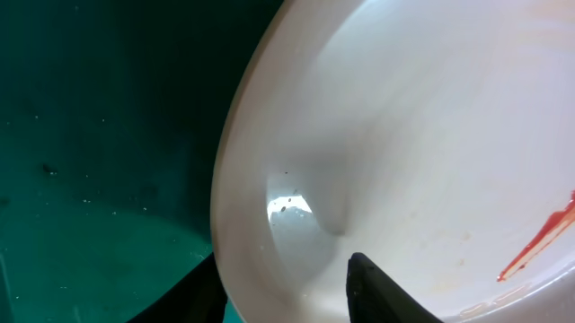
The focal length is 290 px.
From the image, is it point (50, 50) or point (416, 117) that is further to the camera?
point (416, 117)

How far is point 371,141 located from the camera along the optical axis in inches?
3.61

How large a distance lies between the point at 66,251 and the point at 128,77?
0.212ft

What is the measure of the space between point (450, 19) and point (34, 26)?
105 millimetres

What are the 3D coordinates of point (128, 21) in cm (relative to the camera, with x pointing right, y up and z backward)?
(-3.8, 3.4, -6.9)

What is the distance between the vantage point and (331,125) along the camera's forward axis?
86 millimetres

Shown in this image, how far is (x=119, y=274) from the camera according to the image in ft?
0.338

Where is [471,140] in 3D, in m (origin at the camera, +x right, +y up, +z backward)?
(0.063, 0.008, -0.100)

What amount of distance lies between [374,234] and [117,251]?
90 millimetres

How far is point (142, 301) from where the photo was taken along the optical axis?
110 mm

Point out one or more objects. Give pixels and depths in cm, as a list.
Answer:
- white plate (405, 135): 9.4 cm

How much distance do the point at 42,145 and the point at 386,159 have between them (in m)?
0.101

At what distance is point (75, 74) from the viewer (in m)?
0.072

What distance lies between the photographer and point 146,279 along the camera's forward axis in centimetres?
10.6

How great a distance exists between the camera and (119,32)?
7.0 centimetres

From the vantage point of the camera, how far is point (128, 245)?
9.8 cm

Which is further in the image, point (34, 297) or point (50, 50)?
point (34, 297)
